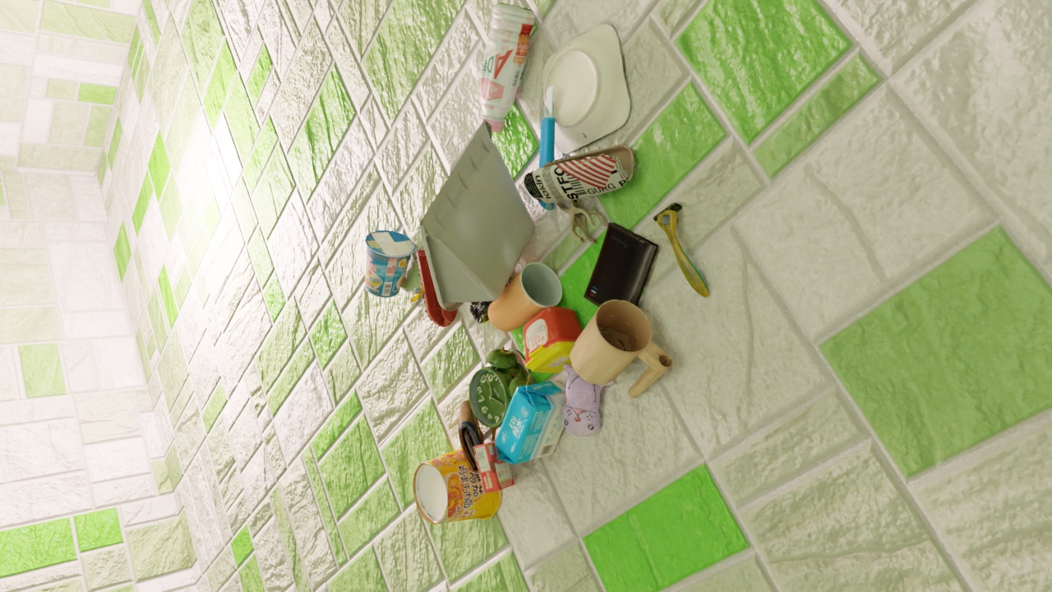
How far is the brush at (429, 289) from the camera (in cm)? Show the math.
Edge pixels: (416, 252), (453, 321)
True span across the line of sight ≈ 14.4 cm
Apparent span = √((453 − 416)² + (321 − 252)²) = 78 px
Focal length ≈ 750 px
Depth = focal length × true span / apparent span = 750 × 14.4 / 78 = 138.5 cm
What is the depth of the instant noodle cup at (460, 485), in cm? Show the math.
Edge pixels: (413, 492), (501, 492)
True span across the line of sight ≈ 15.5 cm
Apparent span = 501 − 413 = 88 px
Depth = focal length × true span / apparent span = 750 × 15.5 / 88 = 132.1 cm
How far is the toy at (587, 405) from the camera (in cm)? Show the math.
Edge pixels: (572, 366), (570, 434)
True span across the line of sight ≈ 10.3 cm
Apparent span = √((572 − 570)² + (434 − 366)²) = 68 px
Depth = focal length × true span / apparent span = 750 × 10.3 / 68 = 113.6 cm
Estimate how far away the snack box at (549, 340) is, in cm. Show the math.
Edge pixels: (552, 306), (552, 374)
True span across the line of sight ≈ 10.4 cm
Apparent span = 374 − 306 = 68 px
Depth = focal length × true span / apparent span = 750 × 10.4 / 68 = 114.7 cm
